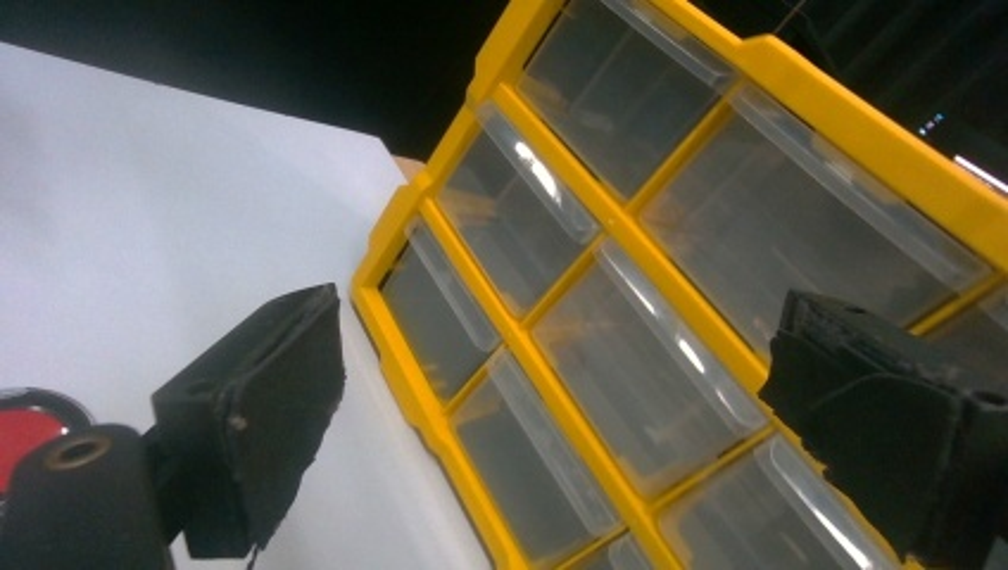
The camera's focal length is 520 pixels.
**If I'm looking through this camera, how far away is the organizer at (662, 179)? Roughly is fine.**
Roughly 256 millimetres.

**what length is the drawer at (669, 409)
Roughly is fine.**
Roughly 111 millimetres.

